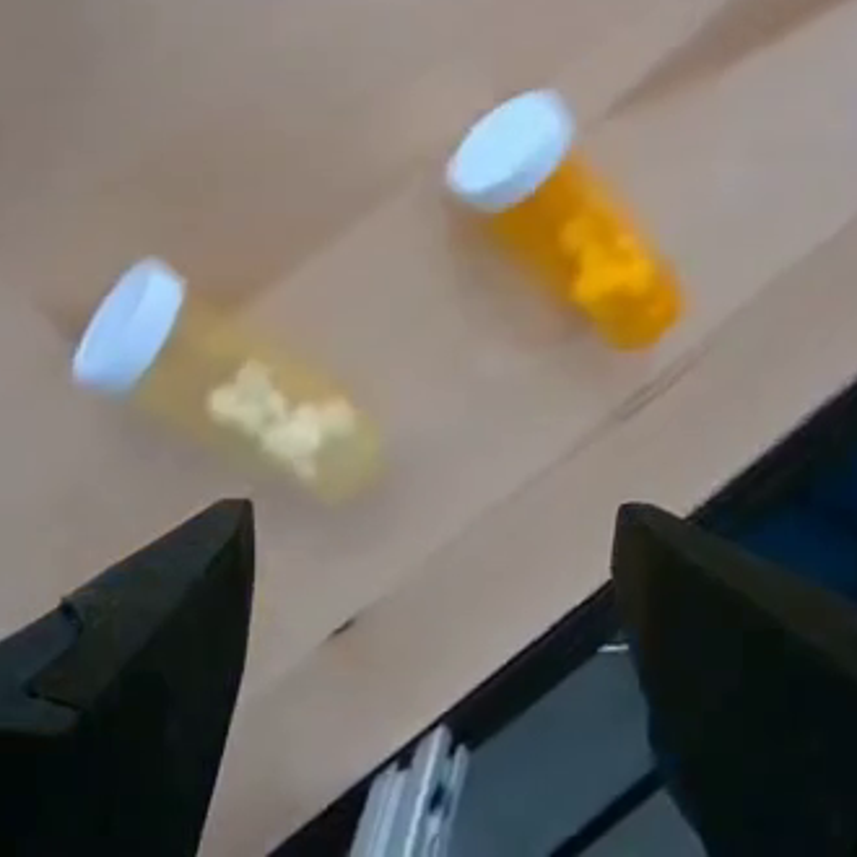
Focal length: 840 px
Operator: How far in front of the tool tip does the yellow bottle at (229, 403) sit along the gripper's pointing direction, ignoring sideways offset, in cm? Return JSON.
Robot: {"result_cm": 8.5}
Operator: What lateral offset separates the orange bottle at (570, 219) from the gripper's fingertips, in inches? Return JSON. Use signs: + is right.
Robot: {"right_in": 1.3}
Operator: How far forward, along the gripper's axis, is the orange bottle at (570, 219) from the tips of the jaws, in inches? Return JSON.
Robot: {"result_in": 3.7}
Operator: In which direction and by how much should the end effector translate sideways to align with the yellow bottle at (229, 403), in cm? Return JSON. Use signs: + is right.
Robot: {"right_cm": -4.4}
